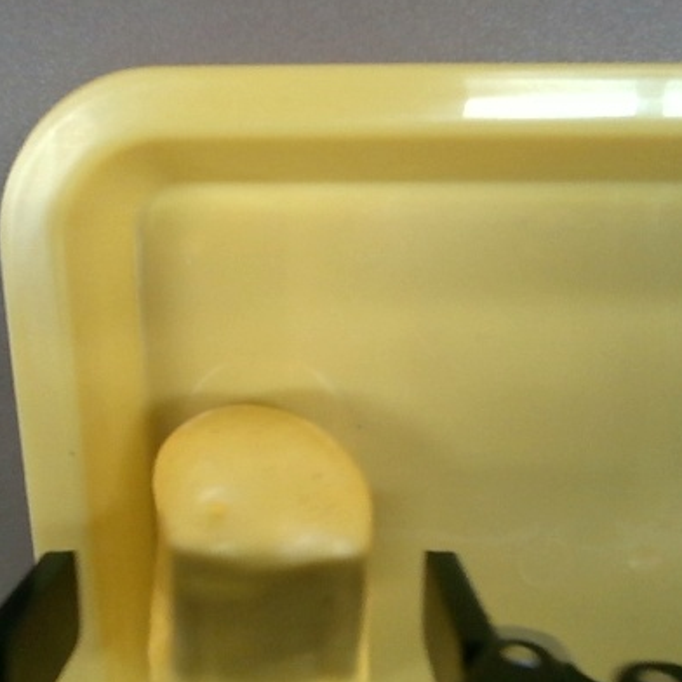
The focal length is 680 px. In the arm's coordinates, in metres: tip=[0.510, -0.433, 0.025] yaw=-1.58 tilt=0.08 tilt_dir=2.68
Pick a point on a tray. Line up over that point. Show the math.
Tray: pixel (550, 289)
Going straight down, the gripper lands at: (251, 603)
Gap right in the image ≈ 0.080 m
Gap up in the image ≈ 0.073 m
Image right, in the arm's axes = (cos(yaw), sin(yaw)) = (cos(-1.58), sin(-1.58)) = (-0.009, -1.000)
Image up, in the arm's axes = (-sin(yaw), cos(yaw)) = (1.000, -0.009)
Move = gap right · image right + gap up · image up = 0.080 · (-0.009, -1.000) + 0.073 · (1.000, -0.009) = (0.072, -0.081) m
Goal = tip + move = (0.510, -0.433) + (0.072, -0.081) = (0.582, -0.514) m
Length of the move = √(0.072² + (-0.081)²) = 0.108 m
Lined up to begin with (within 0.02 m)? 0.108 ≥ 0.02, so no
